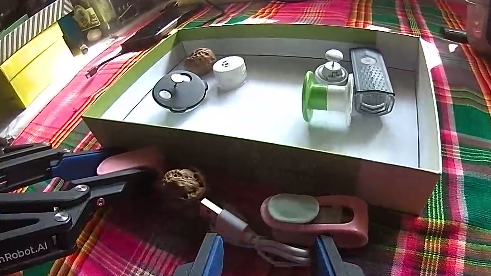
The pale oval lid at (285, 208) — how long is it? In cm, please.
Best guess, 2.3 cm.
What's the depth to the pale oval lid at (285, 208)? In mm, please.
Estimated at 122 mm.
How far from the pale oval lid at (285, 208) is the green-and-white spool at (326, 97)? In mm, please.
About 80 mm, straight-line.
